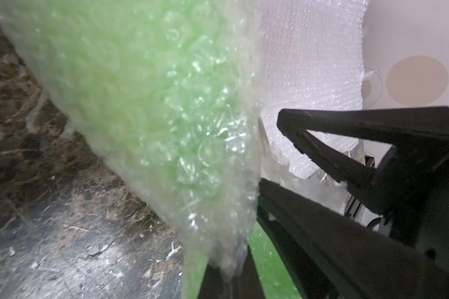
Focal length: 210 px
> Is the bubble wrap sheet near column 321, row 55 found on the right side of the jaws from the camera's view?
yep
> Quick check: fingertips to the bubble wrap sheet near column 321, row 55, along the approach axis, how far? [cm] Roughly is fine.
30 centimeters
